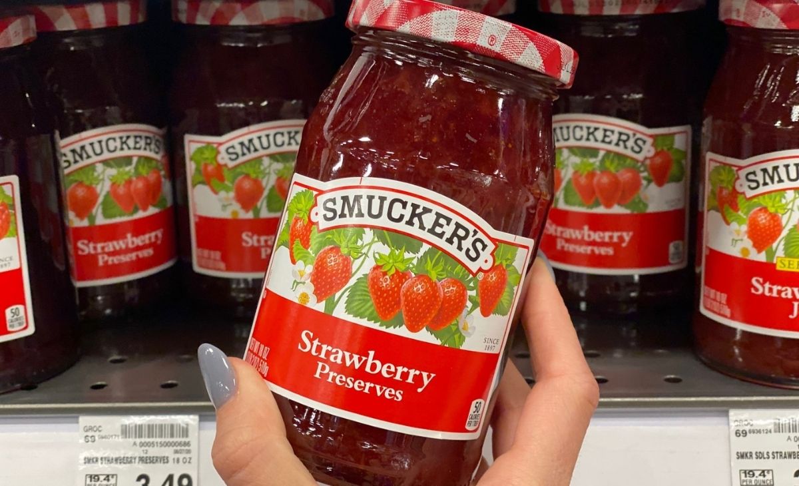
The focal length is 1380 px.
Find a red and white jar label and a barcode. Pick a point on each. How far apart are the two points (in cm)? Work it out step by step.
Red and white jar label: pixel (387, 307), depth: about 42.6 cm
Barcode: pixel (155, 431), depth: about 50.9 cm
Offset in the image plane: about 9.9 cm
Depth offset = 50.9 - 42.6 = 8.3 cm
Straight-line distance = sqrt(offset in the image plane^2 + depth offset^2) = sqrt(9.9^2 + 8.3^2) = 12.9 cm
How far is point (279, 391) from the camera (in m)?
0.439
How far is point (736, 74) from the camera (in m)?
0.534
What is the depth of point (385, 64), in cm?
44.9
